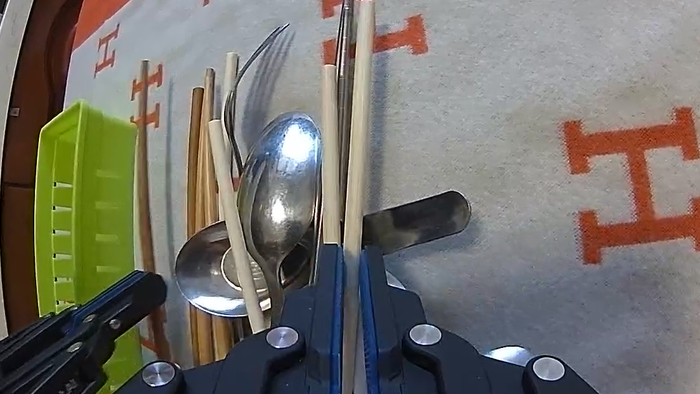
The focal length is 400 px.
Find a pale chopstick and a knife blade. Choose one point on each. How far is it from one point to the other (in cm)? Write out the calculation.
Pale chopstick: at (359, 105), depth: about 13.8 cm
Knife blade: at (417, 219), depth: about 12.4 cm
Offset across the image: about 4.2 cm
Depth offset = 13.8 - 12.4 = 1.4 cm
Straight-line distance = sqrt(offset across the image^2 + depth offset^2) = sqrt(4.2^2 + 1.4^2) = 4.4 cm
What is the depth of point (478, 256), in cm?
12.3
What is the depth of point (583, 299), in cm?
10.3
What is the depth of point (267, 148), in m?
0.162
